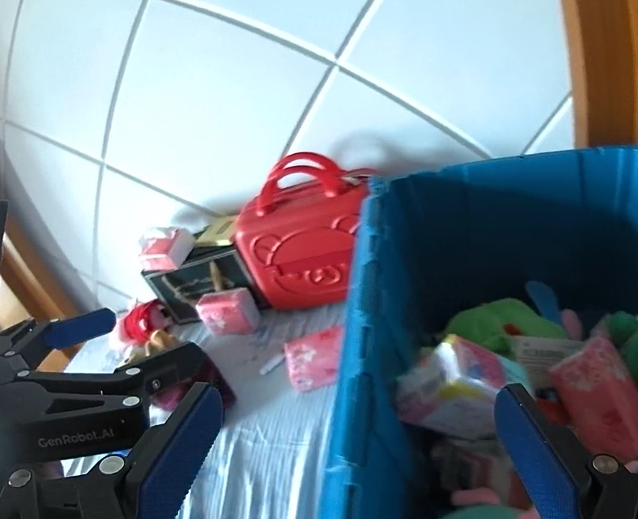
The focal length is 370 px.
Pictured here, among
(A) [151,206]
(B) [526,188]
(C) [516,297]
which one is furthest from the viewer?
(A) [151,206]

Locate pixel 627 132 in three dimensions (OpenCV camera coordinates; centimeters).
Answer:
(56.8, -25.7, 48.4)

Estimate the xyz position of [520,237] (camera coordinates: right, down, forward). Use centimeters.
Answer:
(28.1, -3.5, 46.3)

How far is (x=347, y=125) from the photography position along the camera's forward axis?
2.273 feet

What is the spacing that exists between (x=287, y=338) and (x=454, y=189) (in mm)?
445

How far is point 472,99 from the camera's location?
24.55 inches

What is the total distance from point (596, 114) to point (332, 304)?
2.133 ft

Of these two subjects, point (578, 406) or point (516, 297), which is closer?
point (578, 406)

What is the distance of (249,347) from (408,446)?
1.752 feet

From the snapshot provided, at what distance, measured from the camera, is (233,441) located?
569 mm

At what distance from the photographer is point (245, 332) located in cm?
78.1

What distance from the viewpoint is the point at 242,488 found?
49.1 cm

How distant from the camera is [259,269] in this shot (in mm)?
710

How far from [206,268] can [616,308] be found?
2.595ft

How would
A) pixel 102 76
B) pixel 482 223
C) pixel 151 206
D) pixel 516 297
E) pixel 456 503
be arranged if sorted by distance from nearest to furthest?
pixel 456 503
pixel 482 223
pixel 516 297
pixel 102 76
pixel 151 206

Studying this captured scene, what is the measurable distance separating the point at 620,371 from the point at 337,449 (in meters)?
0.27

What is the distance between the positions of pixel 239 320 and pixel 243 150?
358 mm

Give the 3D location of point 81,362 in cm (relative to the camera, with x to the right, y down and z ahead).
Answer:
(-73.9, 29.8, 93.4)

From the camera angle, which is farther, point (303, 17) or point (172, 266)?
point (172, 266)

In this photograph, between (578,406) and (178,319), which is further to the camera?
(178,319)

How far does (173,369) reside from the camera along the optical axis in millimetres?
169

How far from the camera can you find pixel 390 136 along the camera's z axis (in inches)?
27.35

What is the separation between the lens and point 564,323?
420 millimetres
